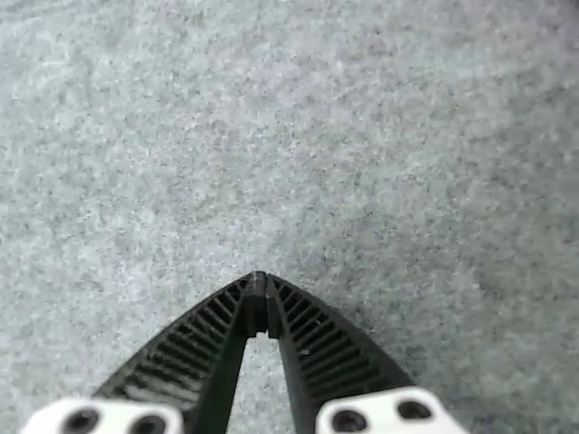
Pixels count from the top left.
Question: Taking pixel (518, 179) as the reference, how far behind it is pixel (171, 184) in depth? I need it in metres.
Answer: Just about 0.029 metres.

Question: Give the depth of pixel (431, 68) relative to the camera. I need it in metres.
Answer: It's about 0.127 metres away.

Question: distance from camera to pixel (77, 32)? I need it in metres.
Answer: It's roughly 0.163 metres from the lens.

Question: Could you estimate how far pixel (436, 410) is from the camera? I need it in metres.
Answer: Depth: 0.073 metres.

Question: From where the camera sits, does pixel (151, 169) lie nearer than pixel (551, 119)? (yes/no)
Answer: No

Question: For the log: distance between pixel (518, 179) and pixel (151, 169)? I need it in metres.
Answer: Straight line: 0.120 metres.

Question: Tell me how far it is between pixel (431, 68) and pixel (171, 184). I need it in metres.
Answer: Close to 0.095 metres.

